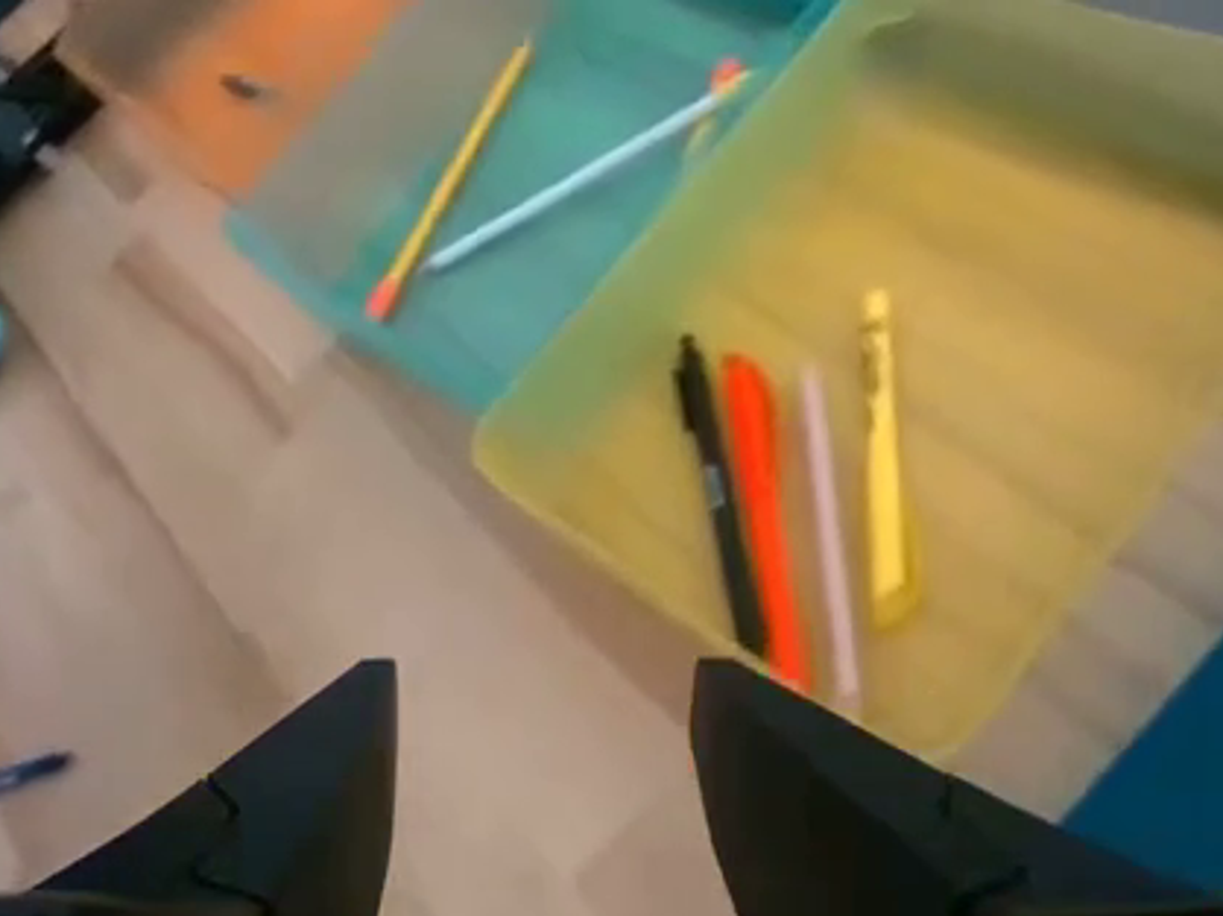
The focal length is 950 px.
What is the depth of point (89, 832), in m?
0.412
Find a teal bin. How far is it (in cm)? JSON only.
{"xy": [630, 54], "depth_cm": 49.2}
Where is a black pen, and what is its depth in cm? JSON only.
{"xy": [694, 381], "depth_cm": 39.0}
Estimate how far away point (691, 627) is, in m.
0.357
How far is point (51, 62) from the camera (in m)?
0.655
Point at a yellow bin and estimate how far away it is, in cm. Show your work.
Pixel: (1092, 177)
Opposite edges: (740, 127), (1172, 458)
Apparent span = √((1172 - 740)² + (458 - 127)²) = 544 px
Actual span ≈ 19.8 cm
Depth = focal length · actual span / apparent span = 950 · 19.8 / 544 = 34.6 cm
